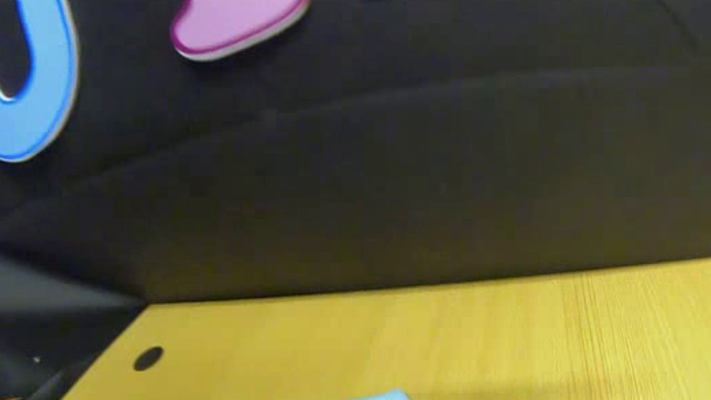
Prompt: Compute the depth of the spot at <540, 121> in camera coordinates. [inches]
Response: 12 in.

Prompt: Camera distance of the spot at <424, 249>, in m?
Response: 0.41 m.

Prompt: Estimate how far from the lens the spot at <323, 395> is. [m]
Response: 0.33 m.

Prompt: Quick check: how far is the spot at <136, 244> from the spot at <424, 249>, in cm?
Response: 37 cm.

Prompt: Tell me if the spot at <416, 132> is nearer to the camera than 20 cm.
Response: No.

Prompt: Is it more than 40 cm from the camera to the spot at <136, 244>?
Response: Yes.

